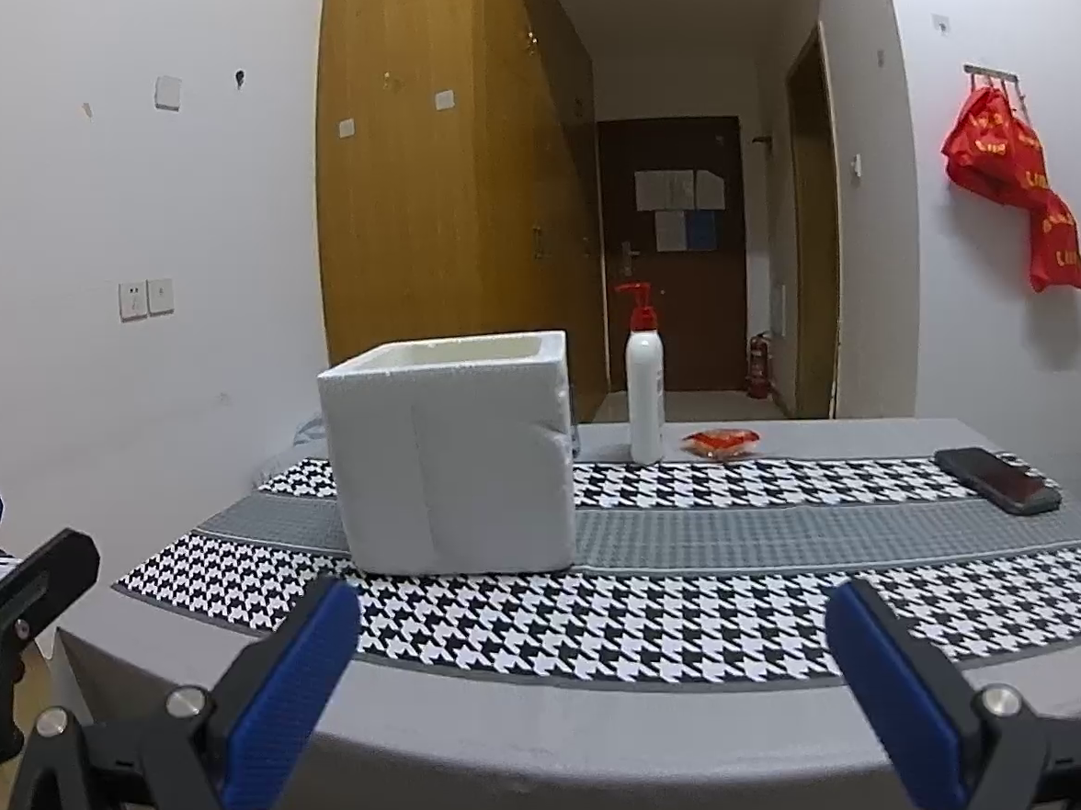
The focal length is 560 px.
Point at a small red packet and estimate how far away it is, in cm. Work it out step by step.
Pixel: (715, 443)
Edges: (685, 444), (754, 444)
Apparent size = 754 - 685 = 69 px
Physical size ≈ 8.2 cm
Distance = focal length · physical size / apparent size = 560 · 8.2 / 69 = 66.6 cm
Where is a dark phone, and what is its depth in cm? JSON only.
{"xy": [1011, 489], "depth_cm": 44.7}
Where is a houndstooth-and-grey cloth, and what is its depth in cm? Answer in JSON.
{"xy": [577, 625], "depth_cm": 34.7}
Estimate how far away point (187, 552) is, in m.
0.435
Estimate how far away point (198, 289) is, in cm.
116.2
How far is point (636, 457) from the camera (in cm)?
63.0
